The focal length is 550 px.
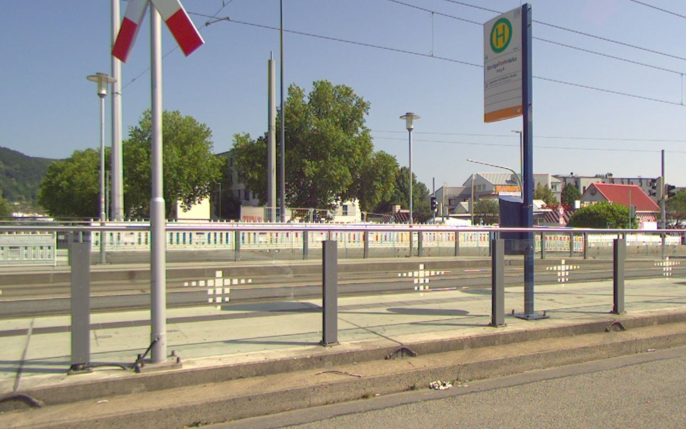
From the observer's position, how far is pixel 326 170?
62.3 m

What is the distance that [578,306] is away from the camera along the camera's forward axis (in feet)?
22.4

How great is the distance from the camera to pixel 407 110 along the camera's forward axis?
17.9 m

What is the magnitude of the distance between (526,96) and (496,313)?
8.13 ft

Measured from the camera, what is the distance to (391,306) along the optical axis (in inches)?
266

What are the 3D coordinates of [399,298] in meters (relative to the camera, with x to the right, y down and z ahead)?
(0.76, 1.07, 7.29)

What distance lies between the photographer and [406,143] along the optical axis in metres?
18.0

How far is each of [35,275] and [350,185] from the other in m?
57.1

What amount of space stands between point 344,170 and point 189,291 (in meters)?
53.7

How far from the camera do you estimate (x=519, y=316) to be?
243 inches

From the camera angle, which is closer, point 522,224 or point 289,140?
point 522,224

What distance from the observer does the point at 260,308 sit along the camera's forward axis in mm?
6762

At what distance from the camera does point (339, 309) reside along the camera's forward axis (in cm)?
654

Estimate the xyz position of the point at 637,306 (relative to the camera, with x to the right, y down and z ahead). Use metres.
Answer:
(3.79, 1.13, 6.85)

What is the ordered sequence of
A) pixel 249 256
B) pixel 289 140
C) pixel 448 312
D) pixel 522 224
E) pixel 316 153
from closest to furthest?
pixel 522 224, pixel 448 312, pixel 249 256, pixel 316 153, pixel 289 140

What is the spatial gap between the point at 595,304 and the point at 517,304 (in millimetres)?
1093

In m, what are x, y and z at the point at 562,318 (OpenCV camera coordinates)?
(2.51, 1.14, 6.14)

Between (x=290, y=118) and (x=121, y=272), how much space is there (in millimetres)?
56689

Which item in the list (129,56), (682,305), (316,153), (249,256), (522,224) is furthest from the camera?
(316,153)

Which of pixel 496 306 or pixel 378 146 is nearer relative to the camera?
pixel 496 306

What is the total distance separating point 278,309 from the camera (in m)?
6.51

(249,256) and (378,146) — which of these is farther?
(378,146)

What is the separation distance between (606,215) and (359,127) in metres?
38.8
